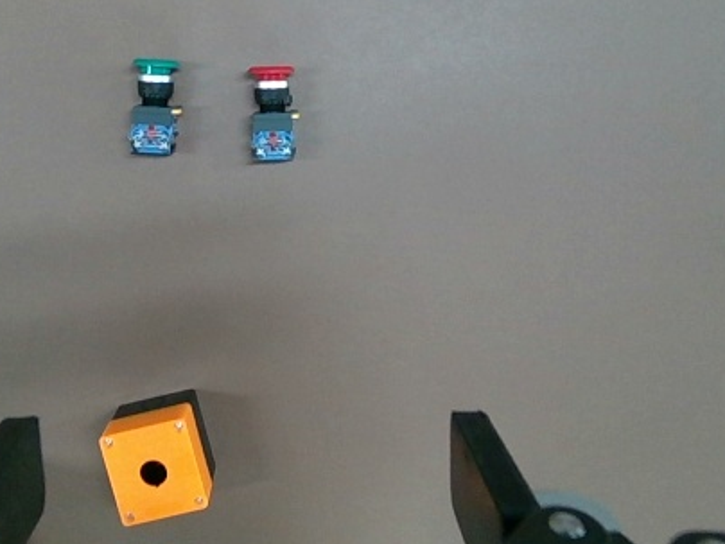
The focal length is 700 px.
After rotating the picture half a turn, is the green twin seen at (155, 112) on the left or right of the red button seen at (273, 115)?
=> right
If this image were shown on a transparent display and viewed from its front, is the green twin seen at (155, 112) to the left or right of the red button seen at (273, 115)?
=> left
